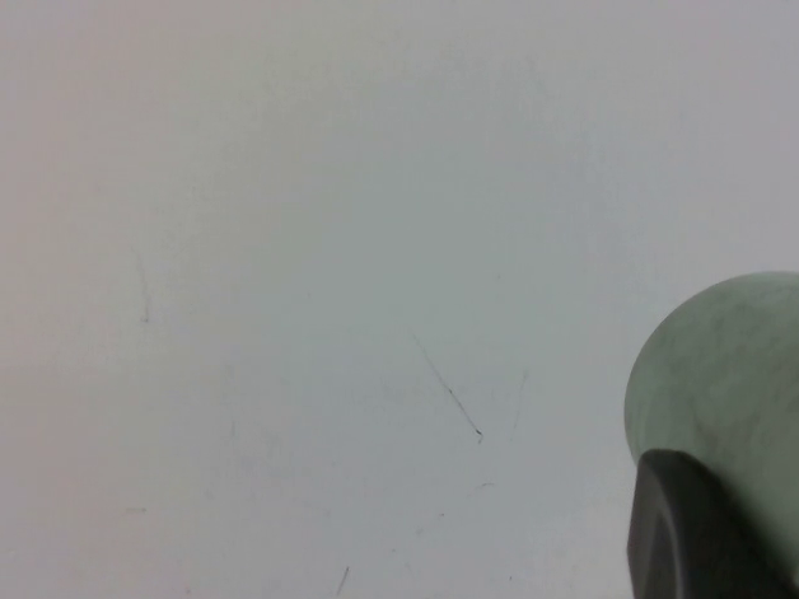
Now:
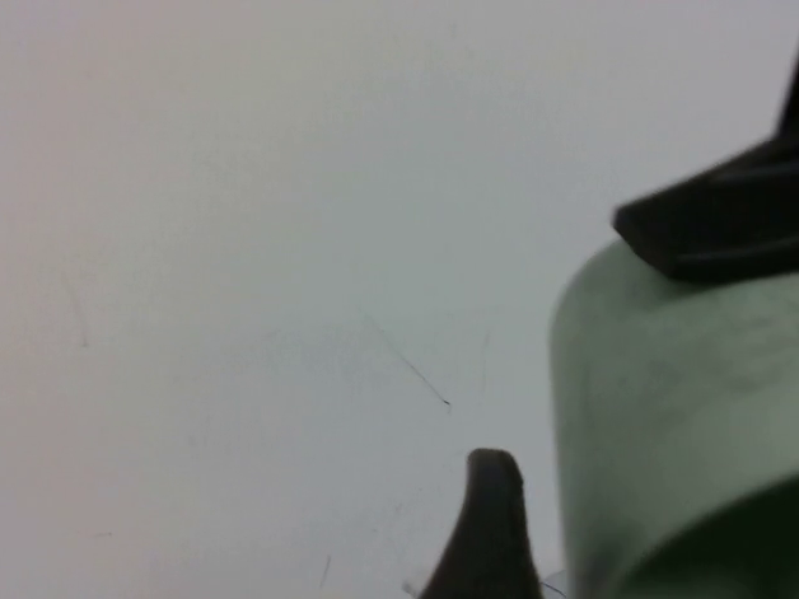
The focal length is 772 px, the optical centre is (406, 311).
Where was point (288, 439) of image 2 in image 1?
[321, 443]
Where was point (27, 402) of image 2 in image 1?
[83, 367]
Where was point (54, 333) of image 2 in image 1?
[120, 305]
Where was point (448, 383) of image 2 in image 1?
[484, 413]
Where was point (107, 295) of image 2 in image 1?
[176, 276]
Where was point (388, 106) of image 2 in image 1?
[470, 132]
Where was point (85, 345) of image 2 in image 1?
[147, 321]
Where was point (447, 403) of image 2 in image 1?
[480, 433]
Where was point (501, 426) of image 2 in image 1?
[529, 465]
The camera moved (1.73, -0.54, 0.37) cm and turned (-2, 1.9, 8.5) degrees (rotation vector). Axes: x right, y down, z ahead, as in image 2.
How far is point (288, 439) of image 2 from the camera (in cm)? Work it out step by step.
Match in image 1: (321, 443)
Lens distortion: small
Corrected for the turn = (321, 443) rotated by (2, -1.9, -8.5) degrees = (314, 429)
Parallax in x = 314 − 288 = 26 px
Pixels from centre = 314 − 406 = -92 px
Depth = (focal length × move right − pixels from centre × move ahead) ÷ parallax = (772 × 1.73 − (-92) × 0.37) ÷ 26 = (1335.56 − (-34.04)) ÷ 26 = 1369.6 ÷ 26 = 52.7 cm
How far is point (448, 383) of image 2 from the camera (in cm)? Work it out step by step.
Match in image 1: (484, 413)
Lens distortion: small
Corrected for the turn = (484, 413) rotated by (2, -1.9, -8.5) degrees = (470, 375)
Parallax in x = 470 − 448 = 22 px
Pixels from centre = 470 − 406 = 64 px
Depth = (focal length × move right − pixels from centre × move ahead) ÷ parallax = (772 × 1.73 − 64 × 0.37) ÷ 22 = (1335.56 − 23.68) ÷ 22 = 1311.88 ÷ 22 = 59.6 cm
